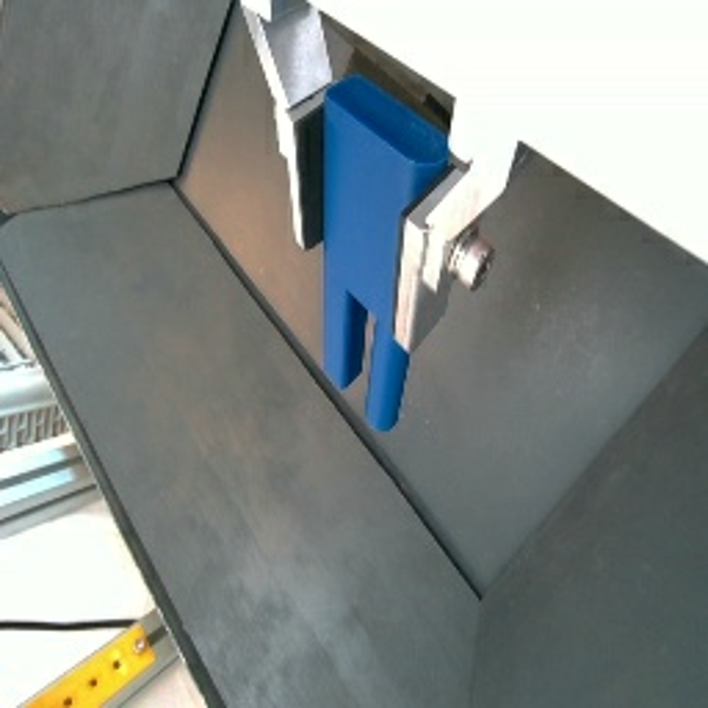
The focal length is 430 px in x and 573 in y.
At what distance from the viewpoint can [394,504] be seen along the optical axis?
39.8cm

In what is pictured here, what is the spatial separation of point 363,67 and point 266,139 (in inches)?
5.05

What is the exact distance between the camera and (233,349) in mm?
460

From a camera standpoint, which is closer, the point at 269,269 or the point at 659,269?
the point at 659,269

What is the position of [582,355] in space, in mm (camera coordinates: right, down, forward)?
(178, 1, 323)

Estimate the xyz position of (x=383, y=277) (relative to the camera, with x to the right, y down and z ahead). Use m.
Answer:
(0.012, -0.018, 0.137)

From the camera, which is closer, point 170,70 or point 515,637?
point 515,637

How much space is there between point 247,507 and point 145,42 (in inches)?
15.77

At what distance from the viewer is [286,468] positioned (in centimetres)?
41.2

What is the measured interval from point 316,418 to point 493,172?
1.134ft

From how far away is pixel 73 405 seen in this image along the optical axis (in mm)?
443

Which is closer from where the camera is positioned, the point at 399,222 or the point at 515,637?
the point at 399,222

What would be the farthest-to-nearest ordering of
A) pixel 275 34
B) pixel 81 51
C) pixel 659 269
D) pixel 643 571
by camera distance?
pixel 81 51, pixel 659 269, pixel 643 571, pixel 275 34

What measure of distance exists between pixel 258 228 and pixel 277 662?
32.7 centimetres

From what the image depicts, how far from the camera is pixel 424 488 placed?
40.1 cm

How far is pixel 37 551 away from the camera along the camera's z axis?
0.44 meters

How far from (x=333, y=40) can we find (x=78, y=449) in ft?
1.40

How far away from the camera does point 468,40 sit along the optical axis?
71 mm

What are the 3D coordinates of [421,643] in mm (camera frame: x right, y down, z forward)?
(63, 181, 358)

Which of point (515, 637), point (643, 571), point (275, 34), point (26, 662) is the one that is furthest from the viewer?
point (26, 662)

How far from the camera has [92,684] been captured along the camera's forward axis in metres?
0.36

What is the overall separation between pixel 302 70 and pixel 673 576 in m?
0.28

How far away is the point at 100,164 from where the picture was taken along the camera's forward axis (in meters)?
0.53
